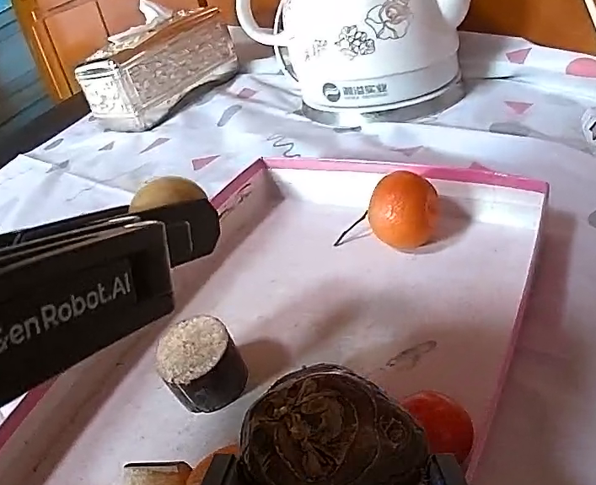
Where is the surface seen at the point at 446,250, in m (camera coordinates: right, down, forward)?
(0.077, 0.003, 0.265)

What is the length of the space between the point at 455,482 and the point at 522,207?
20.1cm

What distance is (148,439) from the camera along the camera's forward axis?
0.21 meters

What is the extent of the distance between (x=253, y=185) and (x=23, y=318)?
0.28 m

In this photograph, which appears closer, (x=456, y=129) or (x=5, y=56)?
(x=456, y=129)

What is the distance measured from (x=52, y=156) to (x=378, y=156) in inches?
17.15

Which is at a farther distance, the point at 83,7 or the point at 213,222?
the point at 83,7

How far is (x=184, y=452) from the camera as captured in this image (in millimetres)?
199

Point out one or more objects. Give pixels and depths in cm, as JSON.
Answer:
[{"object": "dark wrinkly brown fruit", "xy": [330, 456], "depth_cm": 10.2}, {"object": "red fruit", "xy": [440, 423], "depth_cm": 15.8}]

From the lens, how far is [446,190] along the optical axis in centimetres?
28.4

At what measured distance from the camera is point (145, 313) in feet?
0.29

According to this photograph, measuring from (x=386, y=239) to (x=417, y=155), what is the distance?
10.6 centimetres

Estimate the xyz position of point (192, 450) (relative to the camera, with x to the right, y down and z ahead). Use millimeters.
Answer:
(-45, 84, 199)

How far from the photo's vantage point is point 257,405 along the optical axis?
0.386 ft

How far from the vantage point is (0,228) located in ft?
1.54

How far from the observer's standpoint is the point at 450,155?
34.3 cm

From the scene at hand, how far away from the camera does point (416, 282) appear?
0.821 feet
